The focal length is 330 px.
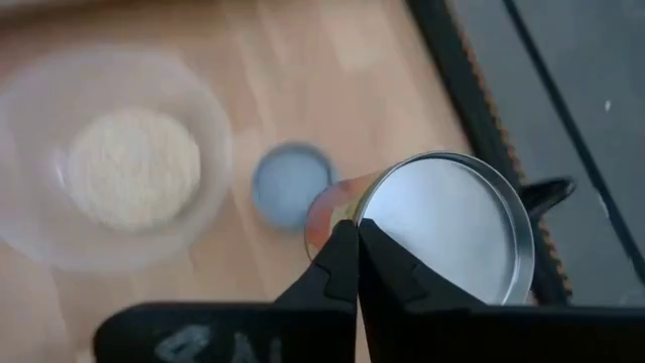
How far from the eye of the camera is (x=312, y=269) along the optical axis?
0.071 metres

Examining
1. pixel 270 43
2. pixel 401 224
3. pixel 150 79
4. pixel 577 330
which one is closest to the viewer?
pixel 577 330

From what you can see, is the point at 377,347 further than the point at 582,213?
No

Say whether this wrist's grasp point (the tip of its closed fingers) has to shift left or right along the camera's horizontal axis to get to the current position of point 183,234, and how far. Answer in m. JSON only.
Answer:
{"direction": "left", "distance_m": 0.112}

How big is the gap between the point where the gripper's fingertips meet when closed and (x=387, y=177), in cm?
2.4

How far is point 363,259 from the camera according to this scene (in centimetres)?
8.4

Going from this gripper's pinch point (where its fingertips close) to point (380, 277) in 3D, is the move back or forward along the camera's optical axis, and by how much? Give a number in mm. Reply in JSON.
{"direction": "back", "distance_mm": 38}

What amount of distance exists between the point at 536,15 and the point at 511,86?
477mm

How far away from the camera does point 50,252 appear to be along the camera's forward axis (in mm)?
213

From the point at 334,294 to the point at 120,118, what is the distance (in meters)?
0.269

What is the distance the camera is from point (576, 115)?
5.332 feet

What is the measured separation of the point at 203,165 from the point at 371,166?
0.154 m

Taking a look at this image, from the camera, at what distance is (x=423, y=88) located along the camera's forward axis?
1.150 feet

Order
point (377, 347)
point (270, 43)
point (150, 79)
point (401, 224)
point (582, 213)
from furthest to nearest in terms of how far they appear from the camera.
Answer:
1. point (582, 213)
2. point (270, 43)
3. point (150, 79)
4. point (401, 224)
5. point (377, 347)

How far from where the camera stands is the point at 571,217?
1.500 meters

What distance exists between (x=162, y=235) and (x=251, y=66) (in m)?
0.171

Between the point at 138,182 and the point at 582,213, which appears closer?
the point at 138,182

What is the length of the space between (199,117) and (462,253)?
0.221m

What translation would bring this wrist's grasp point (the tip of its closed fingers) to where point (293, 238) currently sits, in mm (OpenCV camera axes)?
(-36, 32, 179)

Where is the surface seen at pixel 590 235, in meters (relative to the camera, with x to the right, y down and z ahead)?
(1.234, 0.255, 1.503)

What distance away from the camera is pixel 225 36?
31.0 cm

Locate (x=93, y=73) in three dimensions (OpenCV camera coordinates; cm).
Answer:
(-18.5, -8.6, 26.2)

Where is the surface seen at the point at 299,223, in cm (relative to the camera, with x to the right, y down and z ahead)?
(-1.6, 3.1, 23.4)

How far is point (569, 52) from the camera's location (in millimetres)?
1697

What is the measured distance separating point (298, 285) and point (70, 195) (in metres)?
0.255

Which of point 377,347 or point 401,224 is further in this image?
point 401,224

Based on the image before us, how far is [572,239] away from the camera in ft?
4.842
